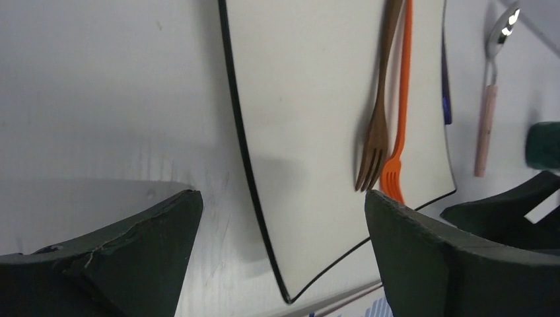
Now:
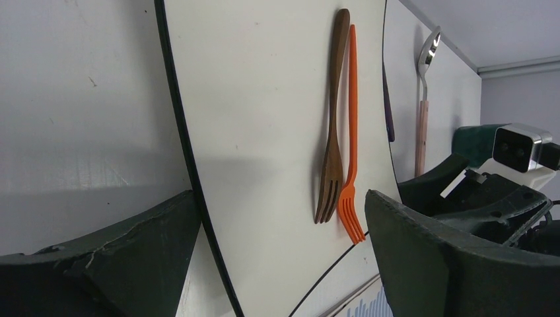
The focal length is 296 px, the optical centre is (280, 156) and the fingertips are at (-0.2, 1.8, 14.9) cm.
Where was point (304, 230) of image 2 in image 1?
[344, 197]
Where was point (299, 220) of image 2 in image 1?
[338, 187]
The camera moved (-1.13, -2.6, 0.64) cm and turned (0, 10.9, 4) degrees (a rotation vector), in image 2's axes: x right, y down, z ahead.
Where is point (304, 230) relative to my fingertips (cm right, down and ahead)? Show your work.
Same point in image 1: (344, 197)
Lens distortion: small
Without the rotation = (344, 197) rotated by (0, -10.9, -4) degrees = (289, 194)
Disparity in y = 194 − 230 = -36 px
Pixels from centre = 194 − 156 = 38 px
Depth = (focal length × move down − pixels from centre × move ahead) / disparity = (296 × (-2.6) − 38 × 0.64) / (-36) = (-769.6 − 24.32) / (-36) = -793.92 / (-36) = 22.1 cm
Right of the camera = (x − centre x) × depth / focal length = (304 − 280) × 22.1 / 296 = 1.8 cm
Down from the camera = (y − centre y) × depth / focal length = (230 − 156) × 22.1 / 296 = 5.5 cm
From the fingertips = (right, down, depth) − fingertips = (1.8, 5.5, 22.1) − (-0.2, 1.8, 14.9) = (2.0, 3.7, 7.2) cm
If I closed now, would that point be between the fingertips? no
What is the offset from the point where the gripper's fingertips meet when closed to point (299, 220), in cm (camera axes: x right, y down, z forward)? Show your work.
Same point in image 1: (338, 187)
Lens distortion: small
Without the rotation = (338, 187) rotated by (0, -10.9, -4) degrees = (283, 184)
Disparity in y = 184 − 220 = -36 px
Pixels from centre = 184 − 156 = 28 px
Depth = (focal length × move down − pixels from centre × move ahead) / disparity = (296 × (-2.6) − 28 × 0.64) / (-36) = (-769.6 − 17.92) / (-36) = -787.52 / (-36) = 21.9 cm
Right of the camera = (x − centre x) × depth / focal length = (299 − 280) × 21.9 / 296 = 1.4 cm
Down from the camera = (y − centre y) × depth / focal length = (220 − 156) × 21.9 / 296 = 4.7 cm
From the fingertips = (right, down, depth) − fingertips = (1.4, 4.7, 21.9) − (-0.2, 1.8, 14.9) = (1.6, 2.9, 7.0) cm
If I closed now, would that point be between the fingertips? no
